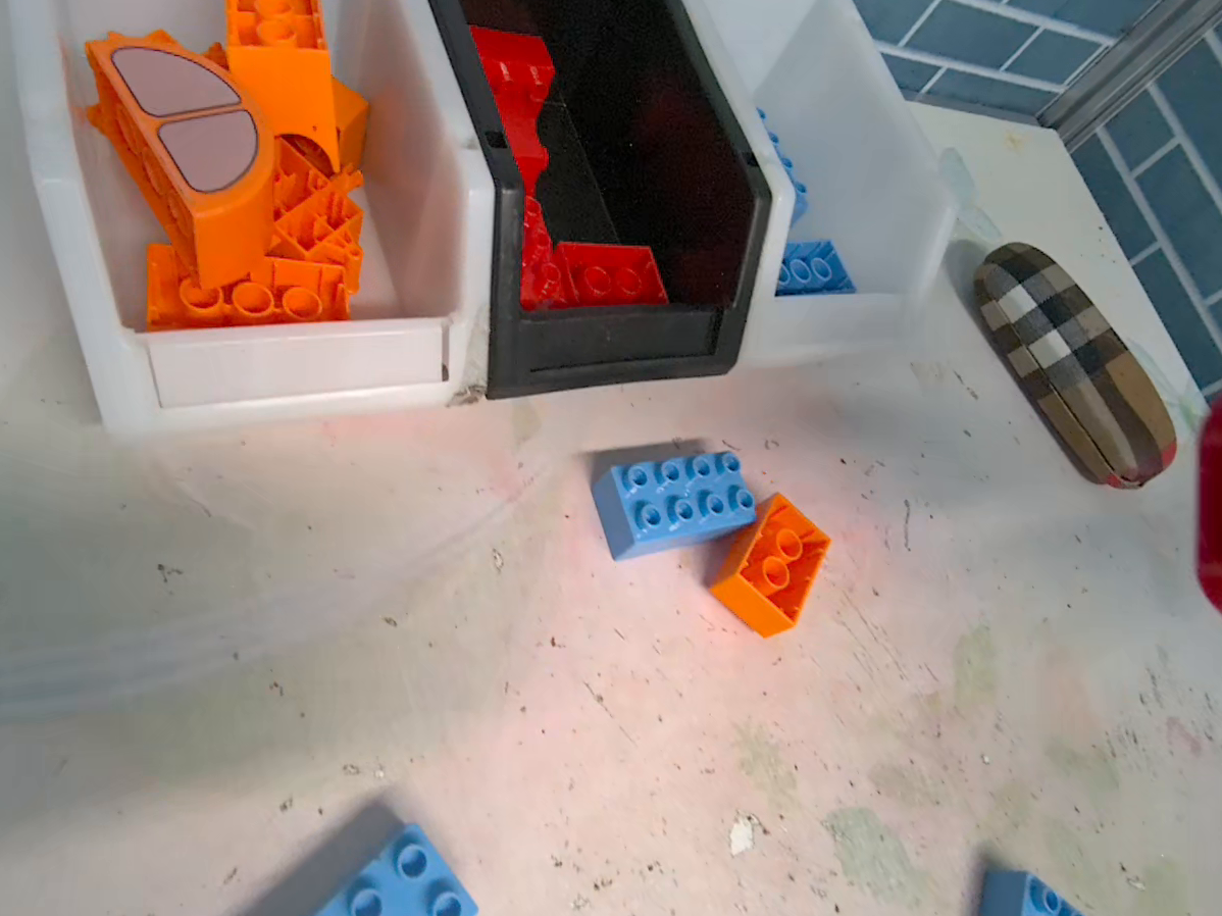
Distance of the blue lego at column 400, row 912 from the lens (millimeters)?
195 mm.
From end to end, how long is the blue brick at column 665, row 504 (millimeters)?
65 mm.
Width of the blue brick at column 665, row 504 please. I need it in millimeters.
34 mm.
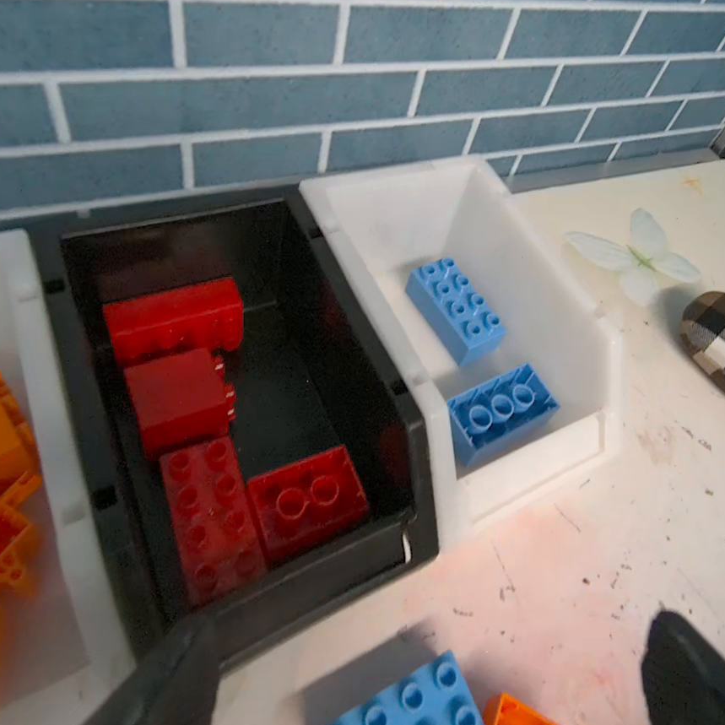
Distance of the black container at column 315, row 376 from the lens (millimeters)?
313 mm.
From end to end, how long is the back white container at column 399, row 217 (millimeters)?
182 mm.
